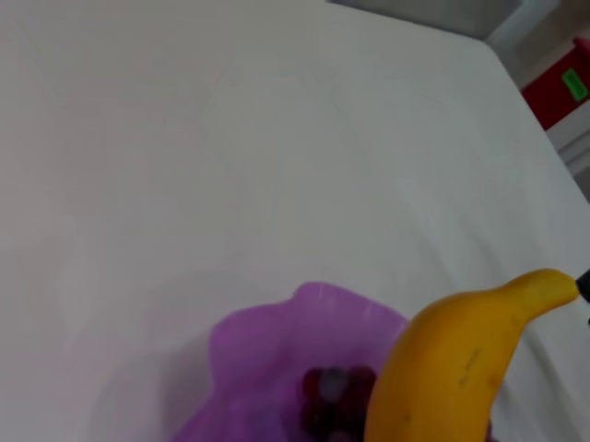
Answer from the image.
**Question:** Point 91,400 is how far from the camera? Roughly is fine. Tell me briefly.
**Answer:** I'd say 27 cm.

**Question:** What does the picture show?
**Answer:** A purple, wavy-edged bowl holding a banana and some dark red round fruit sits on a white surface, with a red object at the upper right.

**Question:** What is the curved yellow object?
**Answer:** It is a banana, possibly a toy one.

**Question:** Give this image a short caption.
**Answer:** Fruit in a purple bowl

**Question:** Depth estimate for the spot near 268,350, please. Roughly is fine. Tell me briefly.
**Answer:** The spot near 268,350 sits about 32 cm away.

